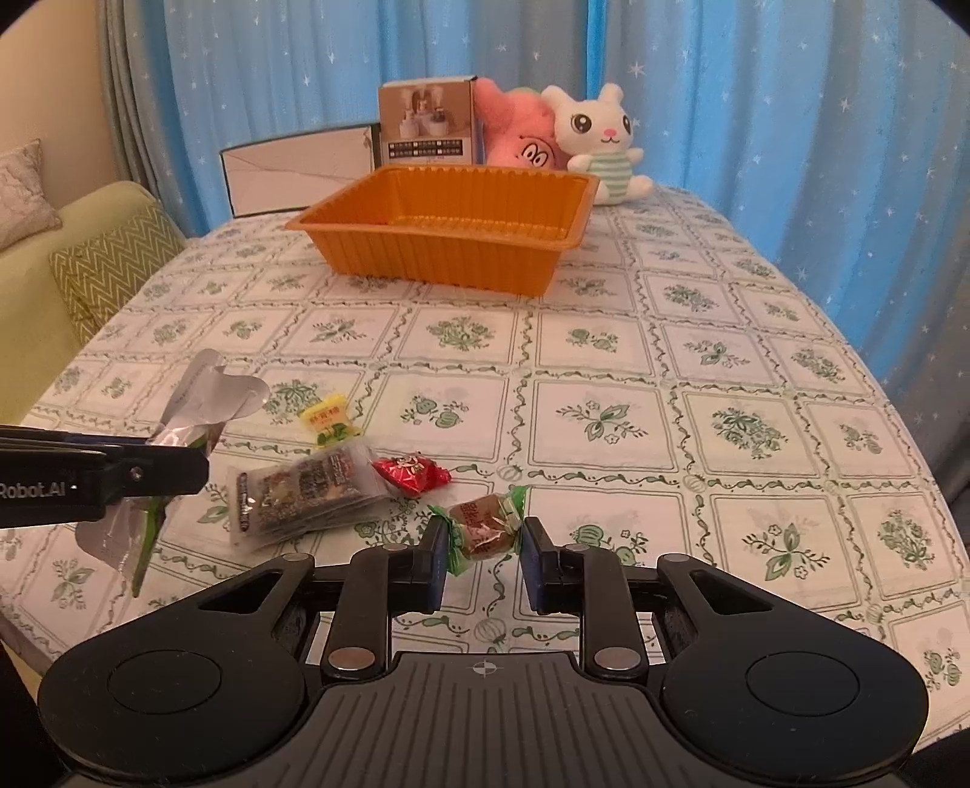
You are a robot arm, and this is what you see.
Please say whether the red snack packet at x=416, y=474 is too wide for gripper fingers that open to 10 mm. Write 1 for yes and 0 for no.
1
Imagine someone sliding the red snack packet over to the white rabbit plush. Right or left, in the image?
right
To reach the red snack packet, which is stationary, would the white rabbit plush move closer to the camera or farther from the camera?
closer
